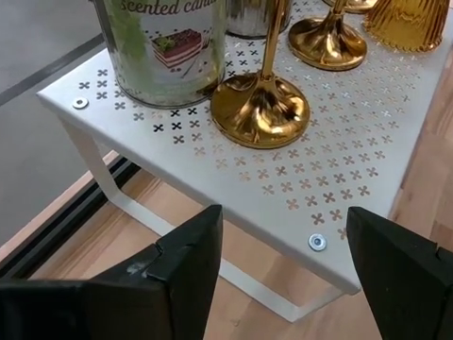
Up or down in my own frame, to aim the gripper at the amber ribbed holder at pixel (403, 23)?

up

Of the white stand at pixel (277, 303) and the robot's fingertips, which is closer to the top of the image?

the robot's fingertips

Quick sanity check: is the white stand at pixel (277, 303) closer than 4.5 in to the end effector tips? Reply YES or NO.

NO

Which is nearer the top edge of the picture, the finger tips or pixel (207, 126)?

pixel (207, 126)

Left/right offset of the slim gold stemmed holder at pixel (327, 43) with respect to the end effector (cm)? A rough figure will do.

4 cm to the right

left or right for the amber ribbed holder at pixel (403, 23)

right

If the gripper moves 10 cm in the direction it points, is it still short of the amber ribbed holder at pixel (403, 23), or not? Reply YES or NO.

YES

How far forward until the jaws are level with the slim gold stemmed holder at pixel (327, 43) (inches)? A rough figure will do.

7 in

